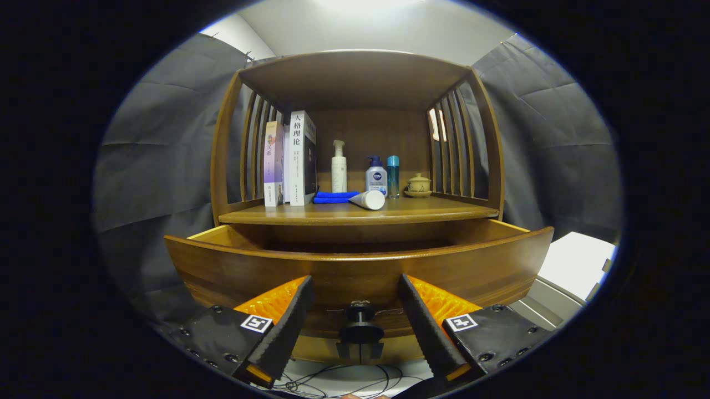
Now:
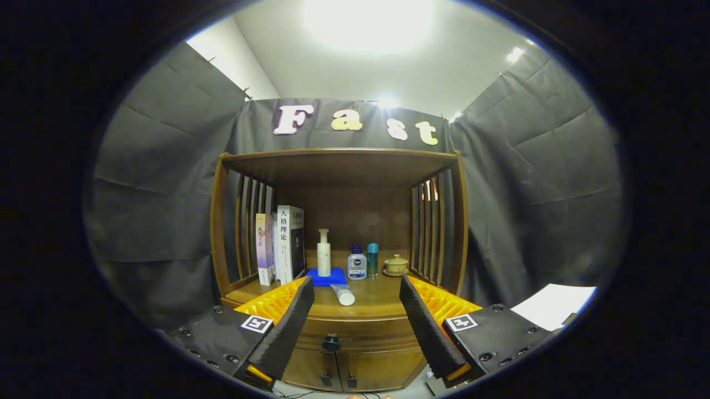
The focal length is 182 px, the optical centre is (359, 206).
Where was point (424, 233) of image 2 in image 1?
[446, 147]
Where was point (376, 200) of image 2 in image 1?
[391, 122]
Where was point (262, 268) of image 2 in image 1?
[268, 183]
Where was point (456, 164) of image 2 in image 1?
[473, 76]
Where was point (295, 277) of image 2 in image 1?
[307, 196]
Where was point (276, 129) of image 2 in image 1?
hidden
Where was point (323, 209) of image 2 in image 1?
[337, 130]
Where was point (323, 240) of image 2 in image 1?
[338, 154]
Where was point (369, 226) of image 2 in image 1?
[386, 147]
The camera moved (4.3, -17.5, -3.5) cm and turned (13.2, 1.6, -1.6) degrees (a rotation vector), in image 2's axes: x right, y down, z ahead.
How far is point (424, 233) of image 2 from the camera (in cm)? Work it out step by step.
Same point in image 1: (446, 147)
Lens distortion: too large to triangulate
Depth by eye ≈ 54.2 cm
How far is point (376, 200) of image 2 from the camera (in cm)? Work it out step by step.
Same point in image 1: (391, 122)
Lens distortion: too large to triangulate
Depth by eye ≈ 67.6 cm
